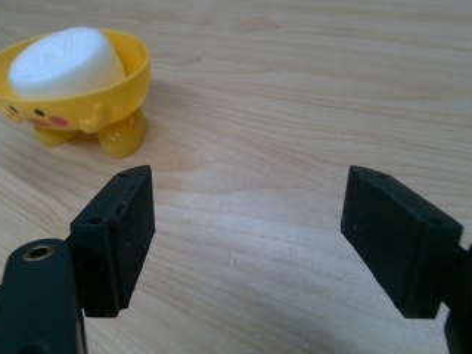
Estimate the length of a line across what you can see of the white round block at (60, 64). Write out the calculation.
Actual span ~ 6.1 cm
Edges: (9, 79), (113, 50)
Span in pixels = sqrt((113 - 9)**2 + (79 - 50)**2) = 108 px
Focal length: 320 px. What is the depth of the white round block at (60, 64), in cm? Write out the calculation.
Distance from the camera = focal length * actual span / span in pixels = 320 * 6.1 / 108 = 18.1 cm
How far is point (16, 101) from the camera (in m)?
0.176
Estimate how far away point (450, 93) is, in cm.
19.9
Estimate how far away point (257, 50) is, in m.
0.265
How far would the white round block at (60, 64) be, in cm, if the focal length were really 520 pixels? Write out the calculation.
Distance from the camera = focal length * actual span / span in pixels = 520 * 6.1 / 108 = 29.4 cm
